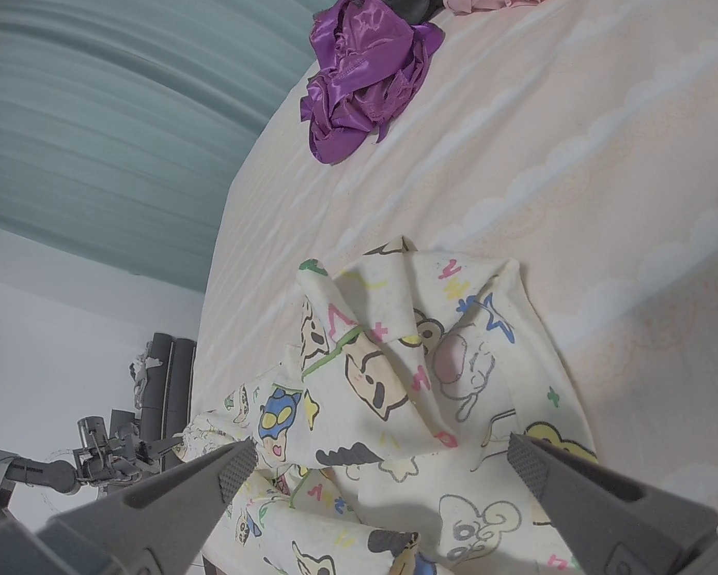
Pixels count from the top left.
estimated depth of pixel 231,231 = 75.3 centimetres.
range to pixel 494,91 = 16.1 centimetres.
pixel 313,529/pixel 267,511 farther from lens = Pixel 267,511.
further back: pixel 374,211 or pixel 209,153 = Pixel 209,153.
measured depth of pixel 130,307 = 179.2 centimetres.
pixel 494,91 ↔ pixel 267,511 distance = 33.5 centimetres.
